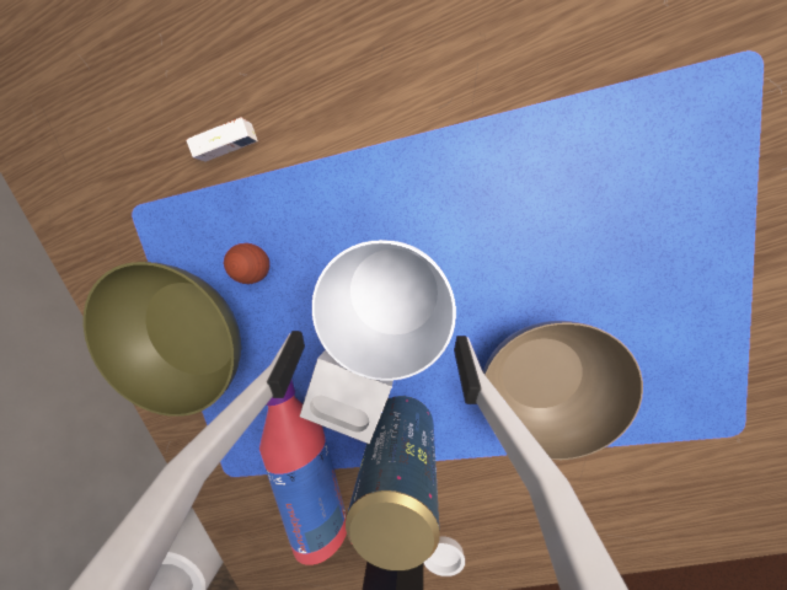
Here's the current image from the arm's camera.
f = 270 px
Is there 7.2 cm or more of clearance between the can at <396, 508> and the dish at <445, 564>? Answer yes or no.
yes
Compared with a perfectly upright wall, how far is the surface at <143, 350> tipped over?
45 degrees
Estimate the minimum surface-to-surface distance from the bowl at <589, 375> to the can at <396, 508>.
5.4 cm
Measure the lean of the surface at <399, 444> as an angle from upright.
0 degrees
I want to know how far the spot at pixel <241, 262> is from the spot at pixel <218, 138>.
11.5 cm
